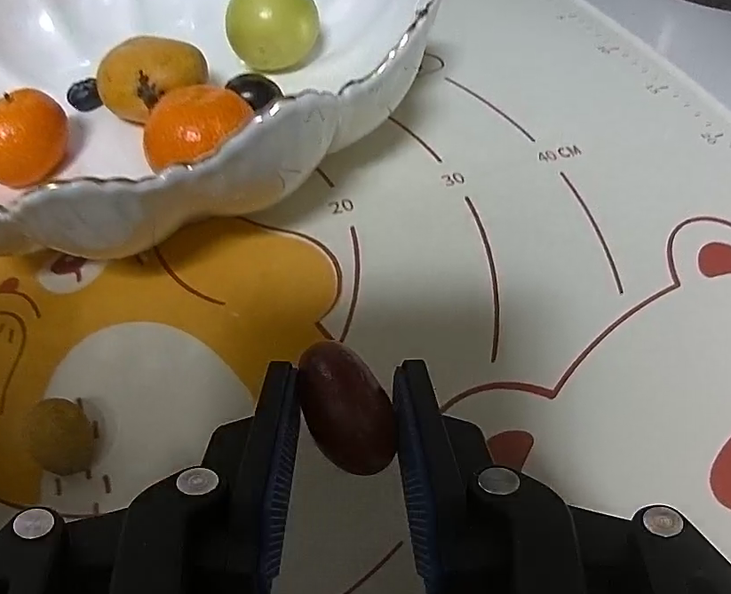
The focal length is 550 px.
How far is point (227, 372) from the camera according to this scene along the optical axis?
0.171 metres

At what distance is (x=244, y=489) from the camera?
79 mm

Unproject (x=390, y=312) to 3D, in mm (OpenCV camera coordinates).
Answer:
(8, 5, 185)

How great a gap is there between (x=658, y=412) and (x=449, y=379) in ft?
0.234

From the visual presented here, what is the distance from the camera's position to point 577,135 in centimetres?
24.6

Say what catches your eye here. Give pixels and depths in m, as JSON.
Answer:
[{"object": "shared bowl", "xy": [124, 208], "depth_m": 0.137}, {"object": "bear-print mat", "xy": [647, 263], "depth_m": 0.197}]

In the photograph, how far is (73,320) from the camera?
0.596ft

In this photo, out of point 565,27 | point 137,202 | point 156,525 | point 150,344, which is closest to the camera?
point 156,525

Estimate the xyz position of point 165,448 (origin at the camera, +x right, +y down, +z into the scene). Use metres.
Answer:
(-0.060, 0.047, 0.154)

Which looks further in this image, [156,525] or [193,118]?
[193,118]

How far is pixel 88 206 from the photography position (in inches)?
5.06

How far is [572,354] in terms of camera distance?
17.4 centimetres

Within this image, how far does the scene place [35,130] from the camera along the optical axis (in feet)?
0.640

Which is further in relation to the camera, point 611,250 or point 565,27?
point 565,27

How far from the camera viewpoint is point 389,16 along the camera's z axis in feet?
0.779

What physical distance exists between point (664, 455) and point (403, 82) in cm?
15.3

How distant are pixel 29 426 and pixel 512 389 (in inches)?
5.82

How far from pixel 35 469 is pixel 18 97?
157 millimetres
